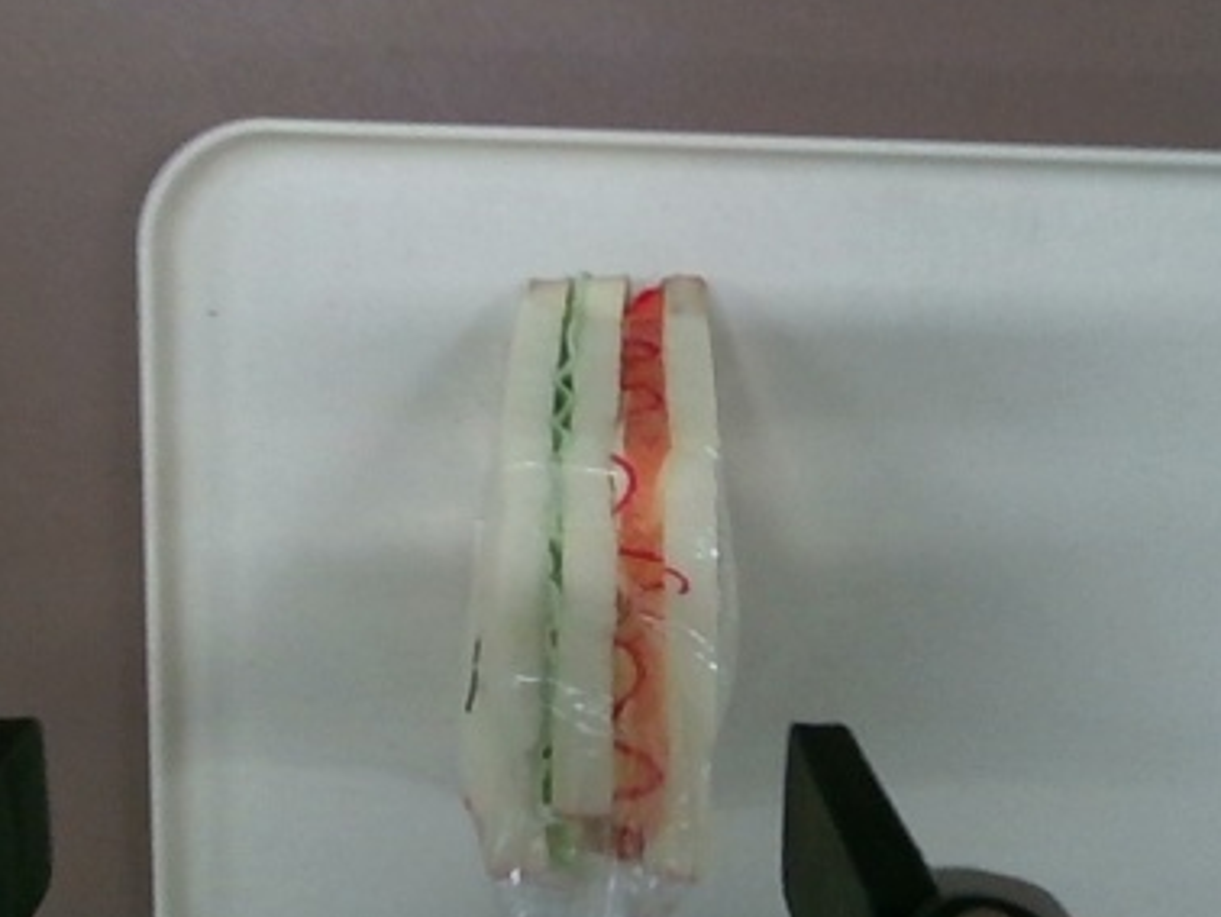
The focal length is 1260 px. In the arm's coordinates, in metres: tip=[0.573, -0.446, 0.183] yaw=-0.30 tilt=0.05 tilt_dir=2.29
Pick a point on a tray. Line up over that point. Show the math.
Tray: pixel (1158, 515)
Spot straight below the gripper: (486, 484)
Offset right in the image ≈ 0.178 m
Offset up in the image ≈ -0.021 m
Image right, in the arm's axes = (cos(yaw), sin(yaw)) = (cos(-0.30), sin(-0.30)) = (0.955, -0.296)
Image up, in the arm's axes = (-sin(yaw), cos(yaw)) = (0.296, 0.955)
Move = offset right * image right + offset up * image up = 0.178 * (0.955, -0.296) + (-0.021) * (0.296, 0.955) = (0.164, -0.073) m
Target = tip + move = (0.573, -0.446) + (0.164, -0.073) = (0.737, -0.519) m
Length of the move = sqrt(0.164^2 + (-0.073)^2) = 0.180 m
Lined up before the move (within 0.02 m)? 0.180 >= 0.02, so no
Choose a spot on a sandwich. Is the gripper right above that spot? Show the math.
Sandwich: pixel (599, 592)
Spot straight below the gripper: (486, 484)
Offset right in the image ≈ 0.026 m
Offset up in the image ≈ -0.018 m
Image right, in the arm's axes = (cos(yaw), sin(yaw)) = (cos(-0.30), sin(-0.30)) = (0.955, -0.296)
Image up, in the arm's axes = (-sin(yaw), cos(yaw)) = (0.296, 0.955)
Move = offset right * image right + offset up * image up = 0.026 * (0.955, -0.296) + (-0.018) * (0.296, 0.955) = (0.020, -0.025) m
Target = tip + move = (0.573, -0.446) + (0.020, -0.025) = (0.593, -0.471) m
Length of the move = sqrt(0.020^2 + (-0.025)^2) = 0.032 m
Lined up (within 0.02 m)? 0.032 >= 0.02, so no
